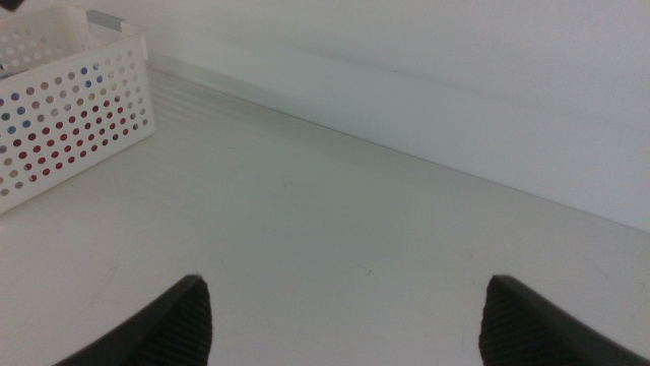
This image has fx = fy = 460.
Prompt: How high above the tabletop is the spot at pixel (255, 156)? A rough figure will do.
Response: 0 cm

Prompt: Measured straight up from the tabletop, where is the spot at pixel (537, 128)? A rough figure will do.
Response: 8 cm

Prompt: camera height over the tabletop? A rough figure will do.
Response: 35 cm

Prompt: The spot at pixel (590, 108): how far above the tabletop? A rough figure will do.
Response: 12 cm

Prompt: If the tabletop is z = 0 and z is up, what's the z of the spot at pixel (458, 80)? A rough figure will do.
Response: 12 cm

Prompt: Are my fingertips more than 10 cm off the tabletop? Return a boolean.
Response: true

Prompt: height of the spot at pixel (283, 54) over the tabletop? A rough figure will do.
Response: 9 cm

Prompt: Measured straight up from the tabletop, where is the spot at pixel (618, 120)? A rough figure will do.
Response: 11 cm

